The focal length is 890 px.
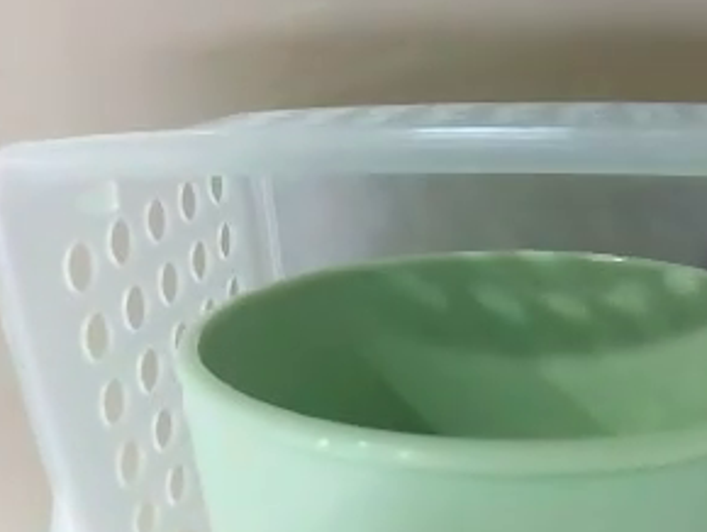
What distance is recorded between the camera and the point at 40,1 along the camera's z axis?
0.193 metres

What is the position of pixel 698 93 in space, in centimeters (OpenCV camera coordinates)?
(6.4, -3.4, 15.8)

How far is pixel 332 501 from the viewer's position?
0.069 metres

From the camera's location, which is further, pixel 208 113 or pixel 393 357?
pixel 208 113

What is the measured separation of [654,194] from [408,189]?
5.0 cm

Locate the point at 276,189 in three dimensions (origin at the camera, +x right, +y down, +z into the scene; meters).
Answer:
(-0.017, -0.017, 0.192)

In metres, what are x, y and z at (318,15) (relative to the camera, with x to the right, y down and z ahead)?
(-0.008, -0.051, 0.175)

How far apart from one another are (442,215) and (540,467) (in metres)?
0.123

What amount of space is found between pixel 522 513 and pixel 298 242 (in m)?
0.137

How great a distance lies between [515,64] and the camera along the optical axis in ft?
0.549

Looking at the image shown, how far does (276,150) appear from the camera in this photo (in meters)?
0.109

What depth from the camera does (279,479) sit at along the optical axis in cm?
7.2

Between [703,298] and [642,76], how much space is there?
0.072 m

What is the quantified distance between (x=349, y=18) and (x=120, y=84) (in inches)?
2.20

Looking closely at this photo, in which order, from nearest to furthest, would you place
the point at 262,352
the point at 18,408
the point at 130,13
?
the point at 262,352, the point at 130,13, the point at 18,408

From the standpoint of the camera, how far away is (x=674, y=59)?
0.157 metres

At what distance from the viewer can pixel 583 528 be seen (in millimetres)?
63

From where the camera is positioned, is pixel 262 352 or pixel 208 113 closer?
pixel 262 352

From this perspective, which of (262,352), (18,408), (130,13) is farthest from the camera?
(18,408)

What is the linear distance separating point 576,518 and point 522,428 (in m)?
0.056

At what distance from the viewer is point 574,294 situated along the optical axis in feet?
0.370

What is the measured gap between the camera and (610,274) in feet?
0.360
